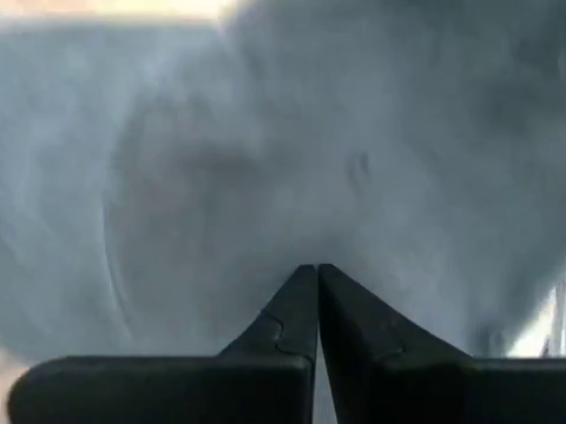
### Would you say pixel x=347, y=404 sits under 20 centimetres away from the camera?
Yep

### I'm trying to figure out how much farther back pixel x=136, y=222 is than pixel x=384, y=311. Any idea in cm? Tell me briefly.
Looks like 7.2 centimetres.

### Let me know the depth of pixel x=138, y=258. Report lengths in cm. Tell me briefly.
Somewhere near 14.6 centimetres.

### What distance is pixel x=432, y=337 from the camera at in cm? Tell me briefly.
Maybe 6.5 centimetres.

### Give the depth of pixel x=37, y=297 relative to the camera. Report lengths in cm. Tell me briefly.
About 14.1 centimetres.

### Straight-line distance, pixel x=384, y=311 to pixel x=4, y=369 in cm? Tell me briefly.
About 15.2 centimetres apart.

